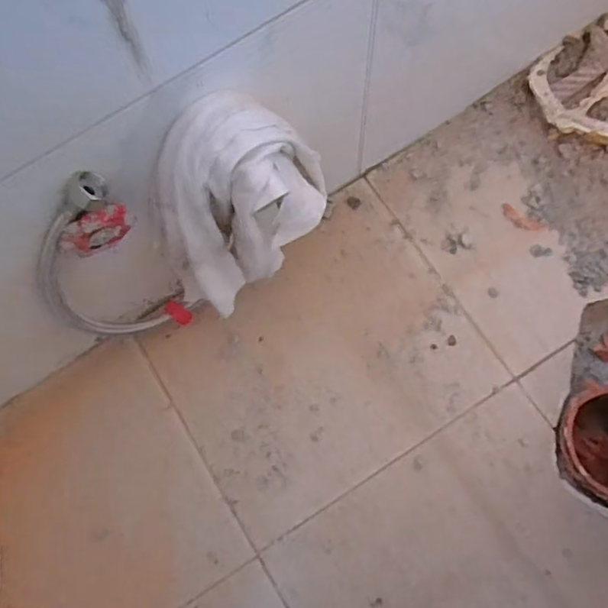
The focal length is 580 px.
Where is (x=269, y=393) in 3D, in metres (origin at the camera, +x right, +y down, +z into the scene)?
(-0.034, 0.089, 0.577)

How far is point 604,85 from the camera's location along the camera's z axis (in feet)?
2.186

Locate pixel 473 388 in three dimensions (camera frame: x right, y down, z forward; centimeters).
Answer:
(16.8, 8.3, 57.6)

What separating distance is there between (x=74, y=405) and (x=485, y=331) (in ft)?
1.392

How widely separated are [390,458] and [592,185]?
36.9 cm

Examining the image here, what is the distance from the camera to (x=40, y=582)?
53.7 centimetres

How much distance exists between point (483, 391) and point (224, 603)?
31.4 cm

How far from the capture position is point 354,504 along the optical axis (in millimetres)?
546

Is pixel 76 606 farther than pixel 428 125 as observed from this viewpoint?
No

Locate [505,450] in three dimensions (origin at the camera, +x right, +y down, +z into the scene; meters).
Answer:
(0.192, 0.139, 0.555)

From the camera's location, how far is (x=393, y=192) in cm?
64.1

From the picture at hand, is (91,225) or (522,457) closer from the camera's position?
(91,225)

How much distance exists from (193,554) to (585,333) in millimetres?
470

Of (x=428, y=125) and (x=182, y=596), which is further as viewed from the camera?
(x=428, y=125)

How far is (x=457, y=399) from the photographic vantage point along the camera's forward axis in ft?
1.876

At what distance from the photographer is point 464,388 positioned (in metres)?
0.576

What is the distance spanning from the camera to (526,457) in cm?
55.3

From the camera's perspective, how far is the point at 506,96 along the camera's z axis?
676mm

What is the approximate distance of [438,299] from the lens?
1.987ft

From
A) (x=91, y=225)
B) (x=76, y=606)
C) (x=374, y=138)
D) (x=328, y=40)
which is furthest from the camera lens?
(x=374, y=138)

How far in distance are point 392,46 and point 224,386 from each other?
0.346 metres

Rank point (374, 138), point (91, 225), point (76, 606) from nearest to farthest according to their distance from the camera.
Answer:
point (91, 225), point (76, 606), point (374, 138)

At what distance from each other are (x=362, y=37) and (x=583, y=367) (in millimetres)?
426
